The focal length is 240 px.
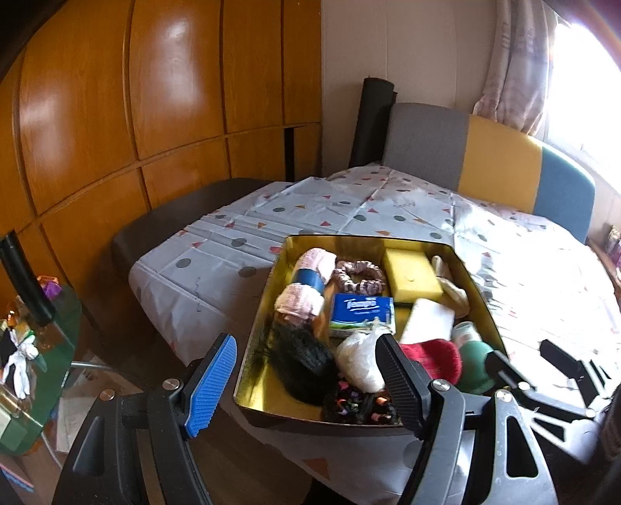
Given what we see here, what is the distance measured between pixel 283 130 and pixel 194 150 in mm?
541

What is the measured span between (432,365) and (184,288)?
36.3cm

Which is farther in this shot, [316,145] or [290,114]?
[316,145]

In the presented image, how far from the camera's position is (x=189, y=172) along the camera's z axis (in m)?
0.759

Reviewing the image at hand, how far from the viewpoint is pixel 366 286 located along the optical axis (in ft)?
1.030

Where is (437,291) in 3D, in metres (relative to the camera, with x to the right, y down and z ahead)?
(0.177, 0.027, 0.284)

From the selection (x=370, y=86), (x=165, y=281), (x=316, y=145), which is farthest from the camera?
(x=316, y=145)

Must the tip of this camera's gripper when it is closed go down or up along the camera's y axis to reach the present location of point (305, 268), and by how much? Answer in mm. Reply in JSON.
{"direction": "up", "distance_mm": 39}

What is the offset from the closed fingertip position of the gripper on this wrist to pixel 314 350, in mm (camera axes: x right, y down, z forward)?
(9, 43, 96)

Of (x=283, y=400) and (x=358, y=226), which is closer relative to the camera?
(x=283, y=400)

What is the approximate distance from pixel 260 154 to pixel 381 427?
1139 millimetres

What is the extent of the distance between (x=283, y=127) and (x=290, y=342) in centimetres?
117.7

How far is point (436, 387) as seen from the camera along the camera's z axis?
0.067 metres

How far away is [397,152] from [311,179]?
50.3 centimetres

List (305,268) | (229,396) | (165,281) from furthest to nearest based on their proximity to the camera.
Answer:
(165,281), (305,268), (229,396)

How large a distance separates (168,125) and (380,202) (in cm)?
73.2

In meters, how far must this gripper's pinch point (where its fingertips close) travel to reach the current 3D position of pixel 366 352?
0.090

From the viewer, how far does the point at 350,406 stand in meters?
0.179

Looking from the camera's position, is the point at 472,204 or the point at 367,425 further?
the point at 472,204

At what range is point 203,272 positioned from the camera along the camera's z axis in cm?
38.2

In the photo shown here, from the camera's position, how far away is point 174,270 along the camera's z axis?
0.388 metres

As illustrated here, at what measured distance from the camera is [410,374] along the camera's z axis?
0.077 meters

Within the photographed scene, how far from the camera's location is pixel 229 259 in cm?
41.0

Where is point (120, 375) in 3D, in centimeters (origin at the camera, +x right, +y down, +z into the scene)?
(-52.6, 29.6, 47.7)

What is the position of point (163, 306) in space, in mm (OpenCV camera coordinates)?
(-223, 55, 327)

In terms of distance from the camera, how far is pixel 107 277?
1.945 feet

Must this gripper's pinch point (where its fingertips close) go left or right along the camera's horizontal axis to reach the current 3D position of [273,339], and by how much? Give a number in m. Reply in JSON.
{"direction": "left", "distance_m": 0.035}
